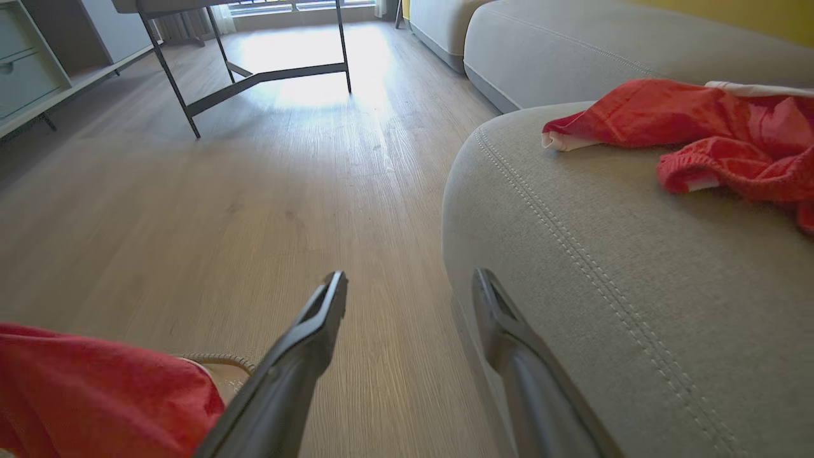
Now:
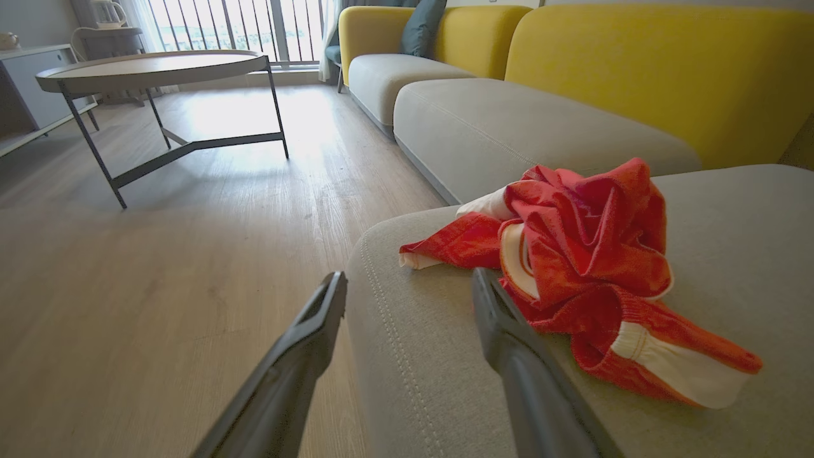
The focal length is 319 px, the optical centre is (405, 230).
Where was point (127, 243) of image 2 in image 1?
[206, 167]
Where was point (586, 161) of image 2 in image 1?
[722, 70]
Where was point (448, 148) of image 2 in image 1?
[535, 69]
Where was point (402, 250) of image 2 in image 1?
[546, 129]
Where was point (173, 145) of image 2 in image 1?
[237, 78]
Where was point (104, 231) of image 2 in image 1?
[183, 157]
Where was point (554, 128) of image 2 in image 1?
[678, 37]
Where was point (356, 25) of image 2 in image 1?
out of view
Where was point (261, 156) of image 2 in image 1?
[323, 90]
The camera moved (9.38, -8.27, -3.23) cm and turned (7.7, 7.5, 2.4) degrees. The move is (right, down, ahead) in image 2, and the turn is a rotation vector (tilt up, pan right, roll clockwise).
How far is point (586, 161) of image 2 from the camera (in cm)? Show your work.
In image 1: (722, 70)
Lens distortion: too large to triangulate
Depth by eye ≈ 67.5 cm
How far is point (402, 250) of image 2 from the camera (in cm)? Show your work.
In image 1: (546, 129)
Lens distortion: small
With the camera's turn undone = (546, 129) rotated by (-7.7, -7.5, -2.4) degrees = (492, 174)
Shift in x = 492 - 402 = 90 px
Pixels from centre = 492 - 405 = 87 px
Depth = (focal length * move right - pixels from centre * move ahead) / shift = (319 * 9.38 - 87 * (-3.23)) / 90 = (2992.22 - (-281.01)) / 90 = 3273.23 / 90 = 36.4 cm
